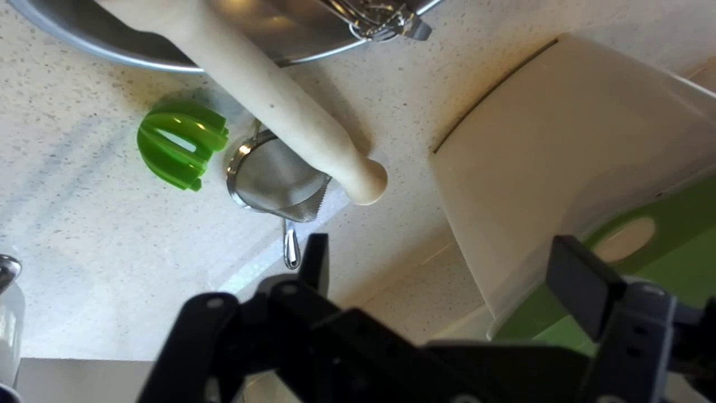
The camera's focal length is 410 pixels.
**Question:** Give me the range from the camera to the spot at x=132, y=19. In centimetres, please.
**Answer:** 20.3

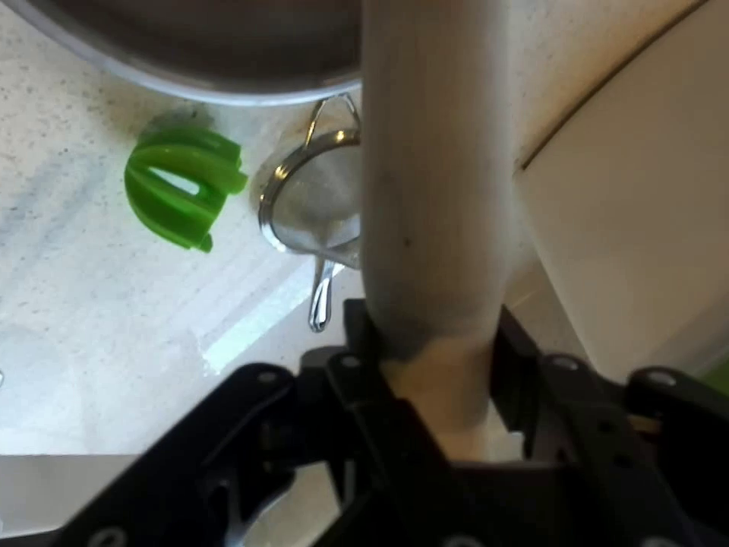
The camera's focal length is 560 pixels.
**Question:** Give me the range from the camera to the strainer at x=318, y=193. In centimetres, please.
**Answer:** 34.5

